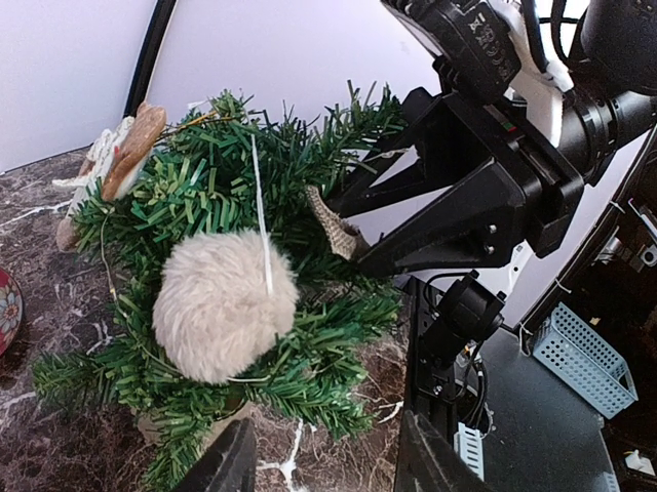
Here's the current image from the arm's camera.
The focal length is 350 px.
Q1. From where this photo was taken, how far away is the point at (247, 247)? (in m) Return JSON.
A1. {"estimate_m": 0.118}

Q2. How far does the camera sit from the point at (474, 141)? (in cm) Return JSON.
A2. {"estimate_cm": 14.3}

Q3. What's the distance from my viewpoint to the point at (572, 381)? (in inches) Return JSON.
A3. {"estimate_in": 22.8}

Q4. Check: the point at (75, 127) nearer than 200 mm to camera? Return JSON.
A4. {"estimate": false}

